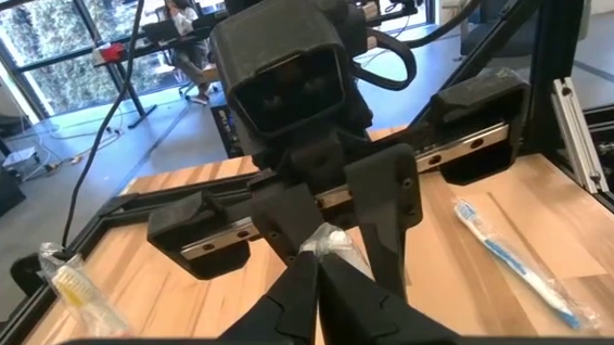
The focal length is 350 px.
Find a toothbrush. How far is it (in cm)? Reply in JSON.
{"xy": [465, 212], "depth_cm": 42.5}
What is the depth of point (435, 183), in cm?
50.8
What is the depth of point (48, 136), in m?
4.494
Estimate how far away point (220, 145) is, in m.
3.085
